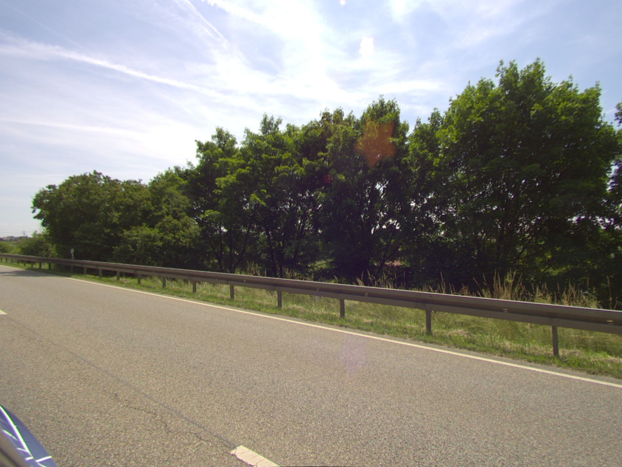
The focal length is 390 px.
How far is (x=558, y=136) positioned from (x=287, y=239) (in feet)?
52.5

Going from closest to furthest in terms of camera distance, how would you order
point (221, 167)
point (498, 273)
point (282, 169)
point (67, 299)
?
point (67, 299) → point (498, 273) → point (282, 169) → point (221, 167)

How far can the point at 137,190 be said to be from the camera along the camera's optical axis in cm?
2250

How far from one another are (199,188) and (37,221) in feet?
34.7

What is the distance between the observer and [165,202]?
23.8 metres

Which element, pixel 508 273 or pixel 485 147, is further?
pixel 508 273

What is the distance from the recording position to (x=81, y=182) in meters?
22.2

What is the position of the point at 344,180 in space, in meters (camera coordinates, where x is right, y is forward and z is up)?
(1.50, 17.39, 2.31)

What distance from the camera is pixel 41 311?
28.2 feet

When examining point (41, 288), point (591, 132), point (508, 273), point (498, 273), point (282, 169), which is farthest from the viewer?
point (282, 169)

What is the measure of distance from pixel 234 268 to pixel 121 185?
1313 cm

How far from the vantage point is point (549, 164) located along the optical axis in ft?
42.7

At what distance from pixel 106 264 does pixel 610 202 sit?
21.9m

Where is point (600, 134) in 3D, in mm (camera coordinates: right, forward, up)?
(10819, 14256, 3606)

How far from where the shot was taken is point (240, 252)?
1317 inches

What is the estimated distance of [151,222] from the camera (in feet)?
71.8

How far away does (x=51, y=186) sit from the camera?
21.0 meters

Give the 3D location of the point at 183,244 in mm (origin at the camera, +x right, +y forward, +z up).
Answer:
(-6990, 21422, -558)

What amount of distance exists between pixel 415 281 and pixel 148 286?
12.3 meters

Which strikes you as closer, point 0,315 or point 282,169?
point 0,315

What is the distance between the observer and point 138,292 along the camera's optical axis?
13.3 meters

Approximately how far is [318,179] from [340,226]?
5356 mm
